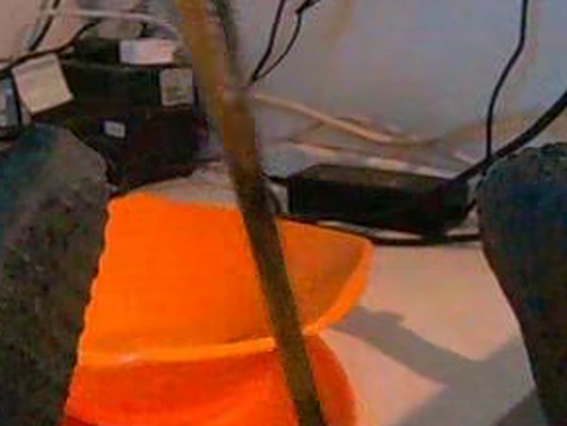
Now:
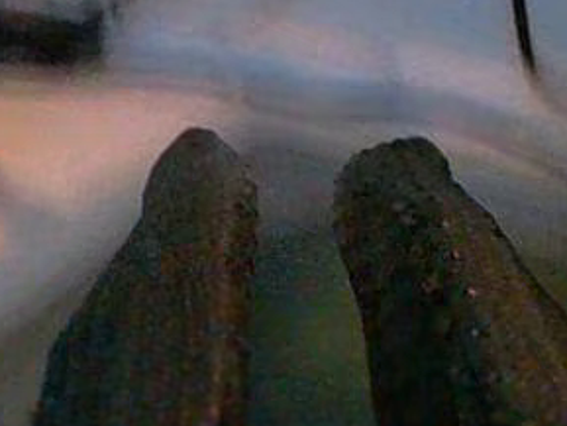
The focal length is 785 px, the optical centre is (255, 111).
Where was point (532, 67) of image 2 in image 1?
out of view
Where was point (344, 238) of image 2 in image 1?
on the gripper
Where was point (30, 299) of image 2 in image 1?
out of view
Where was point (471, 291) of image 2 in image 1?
on the gripper
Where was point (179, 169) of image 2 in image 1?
on the gripper
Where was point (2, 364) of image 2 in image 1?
out of view
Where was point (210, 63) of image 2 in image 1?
out of view
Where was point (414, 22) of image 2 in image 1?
out of view
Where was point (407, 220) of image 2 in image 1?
on the gripper
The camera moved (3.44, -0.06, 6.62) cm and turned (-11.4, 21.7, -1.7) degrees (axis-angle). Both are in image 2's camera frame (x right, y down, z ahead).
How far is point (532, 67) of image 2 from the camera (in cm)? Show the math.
In image 1: out of view, so can't triangulate
Estimated depth ~ 42.4 cm
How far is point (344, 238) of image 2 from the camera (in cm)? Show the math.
In image 1: it moves with the camera, so can't triangulate
Estimated depth ~ 9.3 cm
